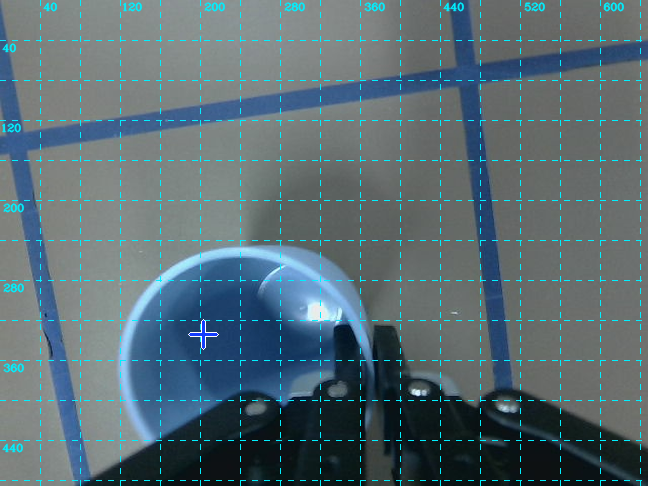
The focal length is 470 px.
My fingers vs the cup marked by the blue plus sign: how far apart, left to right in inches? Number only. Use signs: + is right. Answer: -2.7
